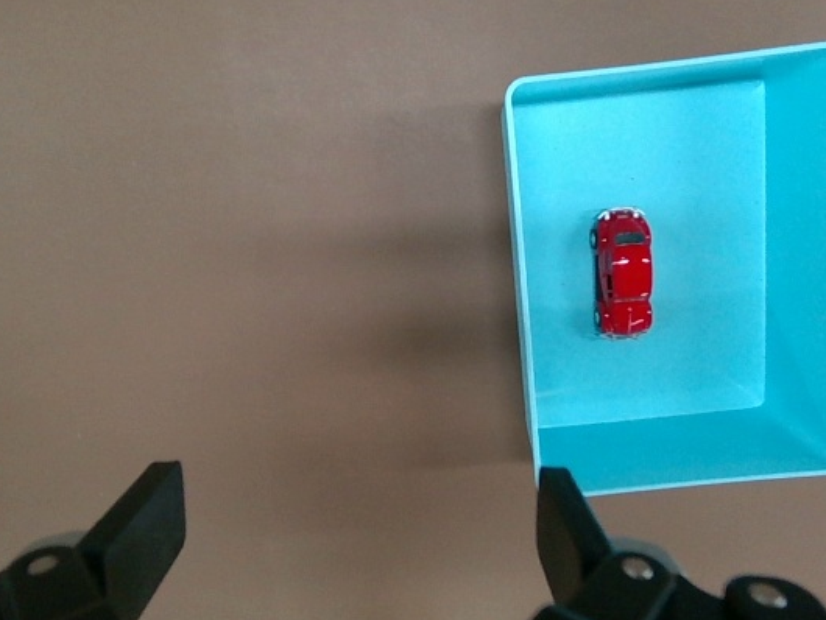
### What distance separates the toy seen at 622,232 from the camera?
49.7 cm

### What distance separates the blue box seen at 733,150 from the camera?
51.1 cm

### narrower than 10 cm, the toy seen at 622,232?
yep

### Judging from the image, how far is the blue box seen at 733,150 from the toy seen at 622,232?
12.4 cm

